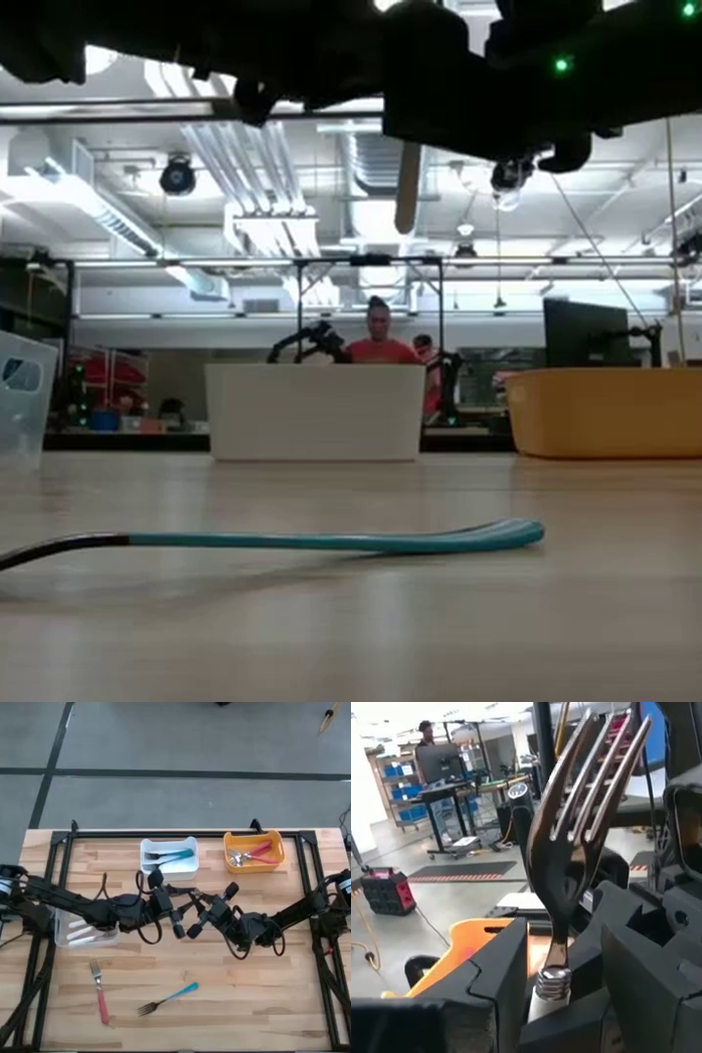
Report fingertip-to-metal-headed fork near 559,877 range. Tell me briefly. approx 2.0 centimeters
